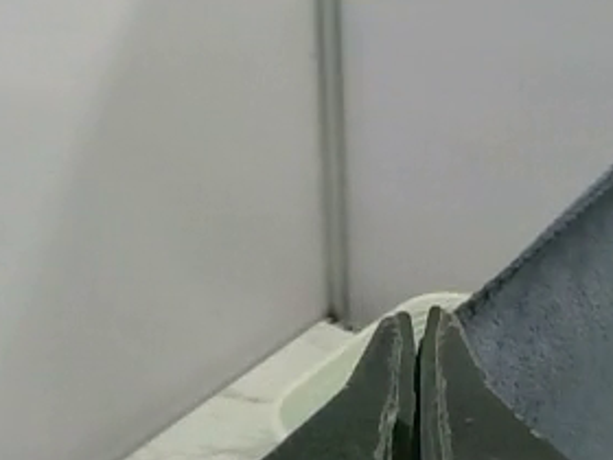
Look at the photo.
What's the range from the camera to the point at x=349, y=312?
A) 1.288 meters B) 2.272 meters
A)
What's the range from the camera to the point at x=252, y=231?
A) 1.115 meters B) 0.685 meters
A)
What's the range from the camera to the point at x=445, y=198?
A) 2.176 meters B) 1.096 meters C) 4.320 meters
B)
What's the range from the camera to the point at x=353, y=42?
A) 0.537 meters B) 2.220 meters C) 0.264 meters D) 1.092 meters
D)
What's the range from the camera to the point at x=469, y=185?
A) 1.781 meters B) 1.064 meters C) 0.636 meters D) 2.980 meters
B)
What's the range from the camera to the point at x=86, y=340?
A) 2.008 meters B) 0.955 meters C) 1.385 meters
B)
